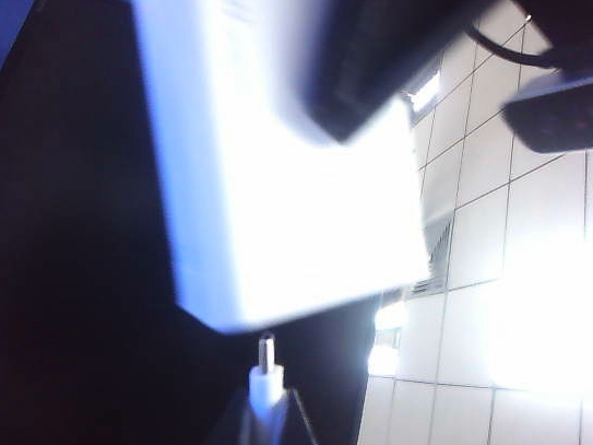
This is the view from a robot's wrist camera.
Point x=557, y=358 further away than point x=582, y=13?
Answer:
Yes
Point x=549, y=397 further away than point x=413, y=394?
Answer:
No
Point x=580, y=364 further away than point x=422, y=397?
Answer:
No
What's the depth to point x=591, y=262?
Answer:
1.95 metres
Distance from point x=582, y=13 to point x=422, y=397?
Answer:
2.98 metres
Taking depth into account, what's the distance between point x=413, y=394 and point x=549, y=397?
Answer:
1.09 metres
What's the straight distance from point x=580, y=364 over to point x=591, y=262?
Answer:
0.40 metres
